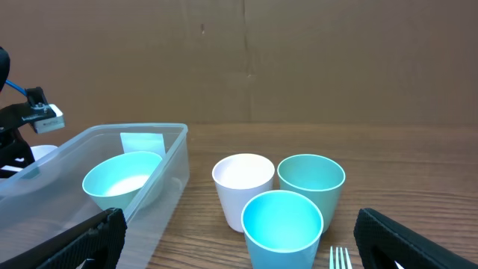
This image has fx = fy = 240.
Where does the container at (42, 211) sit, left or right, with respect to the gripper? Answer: left
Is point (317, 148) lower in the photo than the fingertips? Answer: no
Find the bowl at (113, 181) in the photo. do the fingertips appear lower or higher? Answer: lower
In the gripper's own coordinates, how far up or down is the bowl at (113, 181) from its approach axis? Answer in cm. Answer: down by 17.3 cm
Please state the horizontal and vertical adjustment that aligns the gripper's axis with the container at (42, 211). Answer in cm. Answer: left by 26.4 cm / down by 16.0 cm
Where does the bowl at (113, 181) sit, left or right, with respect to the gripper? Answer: left
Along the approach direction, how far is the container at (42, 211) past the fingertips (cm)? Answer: 17.7 cm
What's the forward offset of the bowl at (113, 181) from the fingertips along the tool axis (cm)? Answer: 26.4 cm
